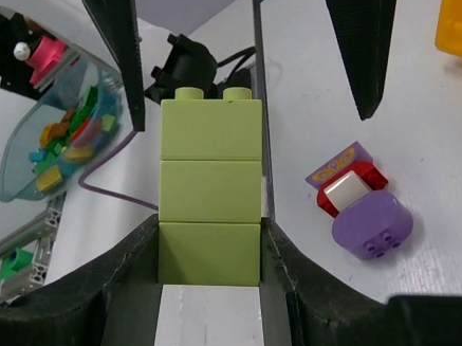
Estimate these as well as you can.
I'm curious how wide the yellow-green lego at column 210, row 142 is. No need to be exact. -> 31 mm
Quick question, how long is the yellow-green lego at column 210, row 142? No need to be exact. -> 57 mm
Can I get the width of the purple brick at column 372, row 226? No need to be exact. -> 57 mm
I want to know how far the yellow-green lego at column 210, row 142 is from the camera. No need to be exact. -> 129 mm
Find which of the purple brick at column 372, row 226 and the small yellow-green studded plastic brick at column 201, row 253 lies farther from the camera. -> the purple brick
